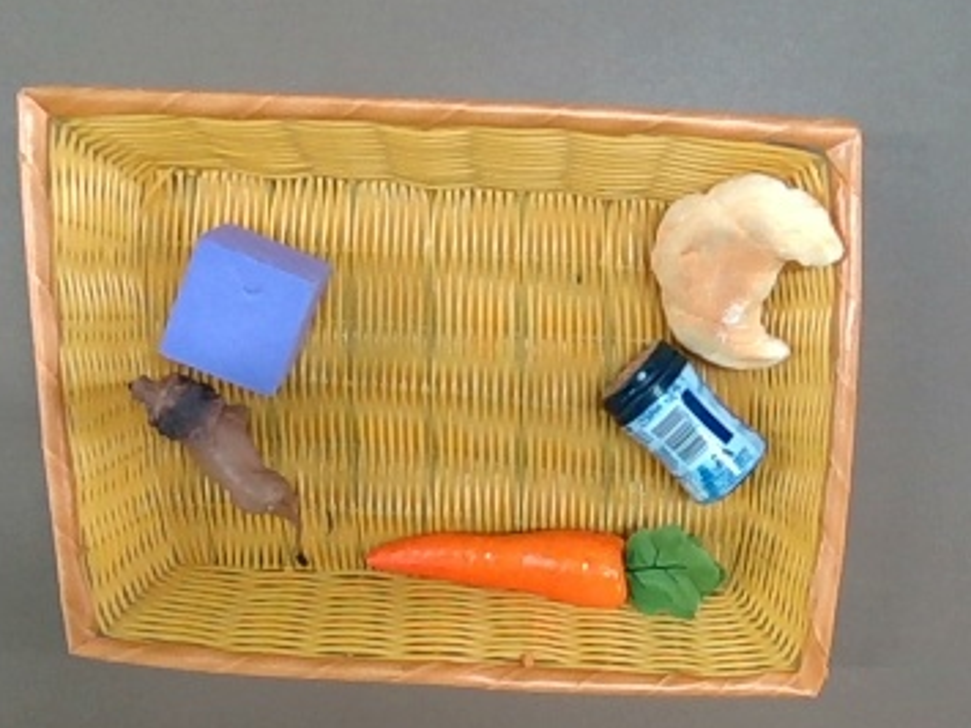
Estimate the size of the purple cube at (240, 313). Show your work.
Physical size: about 7.1 cm
Endpoints: (217, 375), (270, 240)
Apparent size = sqrt((270 - 217)^2 + (375 - 240)^2) = 145 px
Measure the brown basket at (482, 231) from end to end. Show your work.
Physical size: about 39.2 cm
Endpoints: (40, 379), (854, 408)
Apparent size = sqrt((854 - 40)^2 + (408 - 379)^2) = 815 px
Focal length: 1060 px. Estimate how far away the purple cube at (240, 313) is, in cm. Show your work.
Depth = focal length * physical size / apparent size = 1060 * 7.1 / 145 = 51.9 cm
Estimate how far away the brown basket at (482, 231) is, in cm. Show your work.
Depth = focal length * physical size / apparent size = 1060 * 39.2 / 815 = 51.0 cm
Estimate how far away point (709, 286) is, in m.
0.51
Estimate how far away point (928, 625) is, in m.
0.59
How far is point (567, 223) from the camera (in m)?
0.55
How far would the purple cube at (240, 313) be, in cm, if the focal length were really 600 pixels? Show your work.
Depth = focal length * physical size / apparent size = 600 * 7.1 / 145 = 29.4 cm
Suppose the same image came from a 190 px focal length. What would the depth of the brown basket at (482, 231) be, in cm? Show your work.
Depth = focal length * physical size / apparent size = 190 * 39.2 / 815 = 9.1 cm
